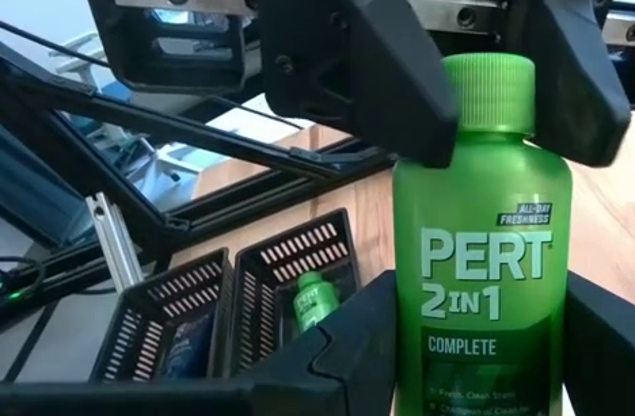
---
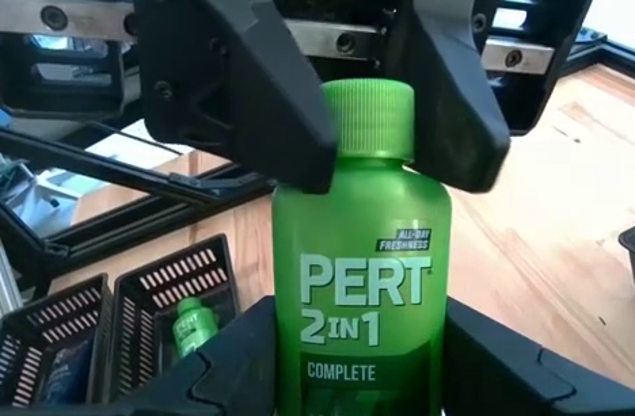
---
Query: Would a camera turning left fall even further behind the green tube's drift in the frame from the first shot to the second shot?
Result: no
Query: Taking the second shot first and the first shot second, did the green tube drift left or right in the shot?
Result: right
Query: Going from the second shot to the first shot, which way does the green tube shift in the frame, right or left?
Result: right
